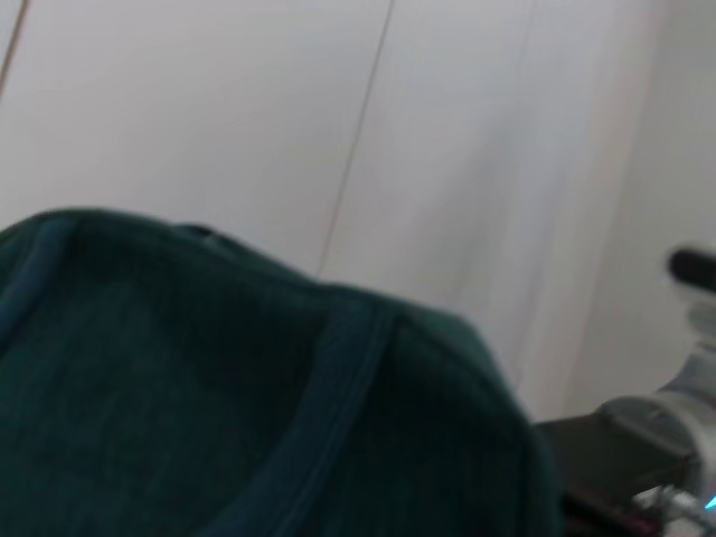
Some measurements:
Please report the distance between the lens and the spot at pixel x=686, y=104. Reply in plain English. It's roughly 1.63 m from the lens.
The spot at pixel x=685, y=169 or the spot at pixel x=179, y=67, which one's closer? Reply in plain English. I'd say the spot at pixel x=179, y=67.
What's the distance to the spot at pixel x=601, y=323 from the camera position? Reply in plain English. I'd say 1.64 m.
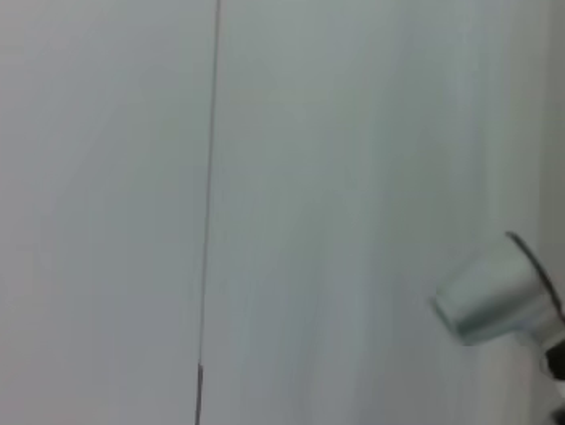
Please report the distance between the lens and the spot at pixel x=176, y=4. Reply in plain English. It's roughly 0.59 m from the lens.
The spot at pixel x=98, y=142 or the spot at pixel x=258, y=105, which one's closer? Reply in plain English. I'd say the spot at pixel x=98, y=142.
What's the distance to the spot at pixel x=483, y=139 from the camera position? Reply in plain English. I'd say 1.25 m.
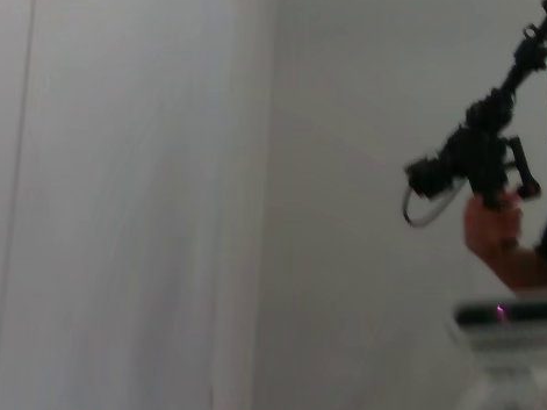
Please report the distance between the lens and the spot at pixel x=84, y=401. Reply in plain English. It's roughly 0.81 m from the lens.
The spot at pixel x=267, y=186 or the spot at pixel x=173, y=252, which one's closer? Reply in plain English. I'd say the spot at pixel x=173, y=252.
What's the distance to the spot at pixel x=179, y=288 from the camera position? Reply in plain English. I'd say 1.13 m.
